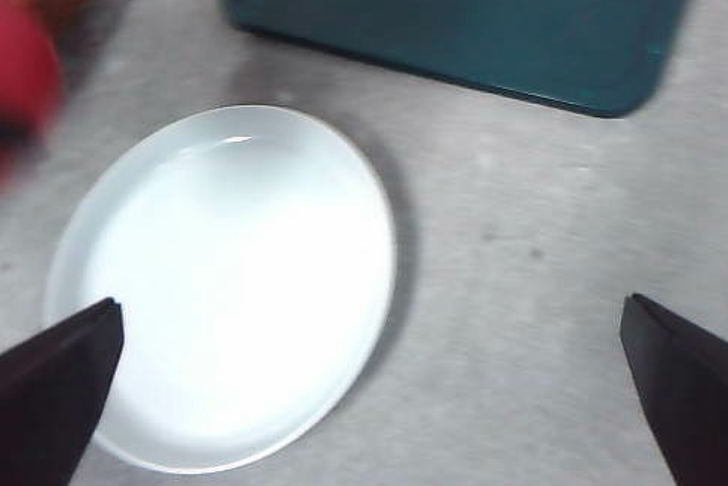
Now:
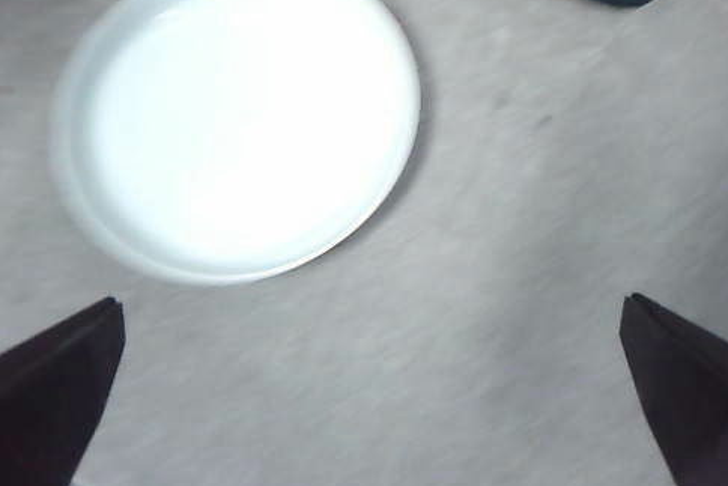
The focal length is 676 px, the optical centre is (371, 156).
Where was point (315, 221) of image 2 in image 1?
[297, 389]
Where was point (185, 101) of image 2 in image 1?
[171, 263]
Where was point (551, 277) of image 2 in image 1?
[551, 442]
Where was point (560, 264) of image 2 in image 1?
[560, 425]
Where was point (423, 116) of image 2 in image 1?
[406, 260]
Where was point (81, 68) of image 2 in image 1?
[72, 241]
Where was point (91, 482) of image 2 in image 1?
out of view
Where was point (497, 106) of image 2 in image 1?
[482, 242]
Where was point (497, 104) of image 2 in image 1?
[482, 240]
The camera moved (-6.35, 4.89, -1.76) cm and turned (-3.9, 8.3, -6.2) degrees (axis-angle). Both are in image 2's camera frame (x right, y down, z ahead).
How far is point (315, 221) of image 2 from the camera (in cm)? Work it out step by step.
Same point in image 1: (297, 389)
Lens distortion: small
Without the rotation = (297, 389) rotated by (3.9, -8.3, 6.2) degrees = (176, 330)
Shift in x = 176 - 315 = -139 px
Pixels from centre = 176 - 371 = -195 px
Depth = (focal length * move right - pixels from centre * move ahead) / shift = (676 * (-6.35) - (-195) * (-1.76)) / (-139) = (-4292.6 - 343.2) / (-139) = -4635.8 / (-139) = 33.4 cm
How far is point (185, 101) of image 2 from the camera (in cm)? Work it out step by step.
Same point in image 1: (171, 263)
Lens distortion: small
Without the rotation = (171, 263) rotated by (3.9, -8.3, 6.2) degrees = (52, 192)
Shift in x = 52 - 185 = -133 px
Pixels from centre = 52 - 371 = -319 px
Depth = (focal length * move right - pixels from centre * move ahead) / shift = (676 * (-6.35) - (-319) * (-1.76)) / (-133) = (-4292.6 - 561.44) / (-133) = -4854.04 / (-133) = 36.5 cm
